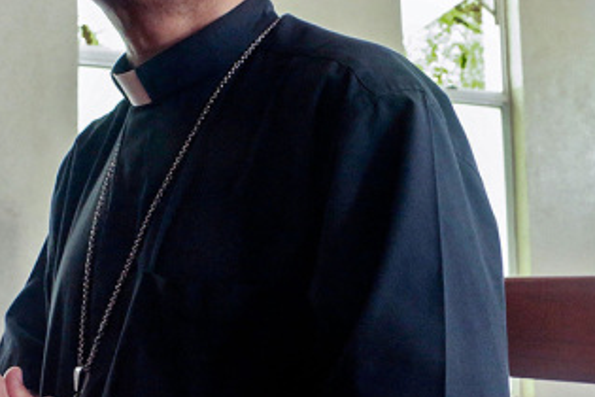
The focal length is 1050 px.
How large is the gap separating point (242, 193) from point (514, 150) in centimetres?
442

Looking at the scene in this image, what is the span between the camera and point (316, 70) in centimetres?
119

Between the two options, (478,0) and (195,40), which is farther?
(478,0)

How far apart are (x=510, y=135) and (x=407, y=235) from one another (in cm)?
458

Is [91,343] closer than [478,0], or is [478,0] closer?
[91,343]

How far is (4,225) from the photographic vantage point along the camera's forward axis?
3.56 m

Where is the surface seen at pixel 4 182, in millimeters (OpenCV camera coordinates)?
(-1015, -54, 3563)

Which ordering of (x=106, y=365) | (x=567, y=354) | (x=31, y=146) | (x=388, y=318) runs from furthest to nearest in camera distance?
(x=31, y=146) → (x=567, y=354) → (x=106, y=365) → (x=388, y=318)

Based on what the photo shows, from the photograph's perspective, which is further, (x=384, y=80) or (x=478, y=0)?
(x=478, y=0)

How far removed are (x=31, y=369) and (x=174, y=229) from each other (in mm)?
467

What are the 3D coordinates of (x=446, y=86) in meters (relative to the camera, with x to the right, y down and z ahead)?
(0.73, -0.56, 5.23)

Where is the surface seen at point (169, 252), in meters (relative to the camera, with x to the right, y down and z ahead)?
(-0.15, 0.06, 1.19)

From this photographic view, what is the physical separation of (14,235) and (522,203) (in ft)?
9.06

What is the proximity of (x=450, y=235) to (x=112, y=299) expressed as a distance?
1.49 ft

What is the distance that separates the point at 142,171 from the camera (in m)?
1.38

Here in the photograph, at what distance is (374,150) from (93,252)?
1.58 ft

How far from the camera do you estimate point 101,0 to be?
1.42 meters

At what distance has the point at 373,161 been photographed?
1053mm

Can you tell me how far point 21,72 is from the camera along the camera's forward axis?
142 inches

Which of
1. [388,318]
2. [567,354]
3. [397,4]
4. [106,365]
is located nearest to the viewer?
[388,318]

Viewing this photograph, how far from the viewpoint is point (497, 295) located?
107cm

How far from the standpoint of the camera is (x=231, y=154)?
4.00ft

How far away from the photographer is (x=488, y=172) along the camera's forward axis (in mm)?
5334
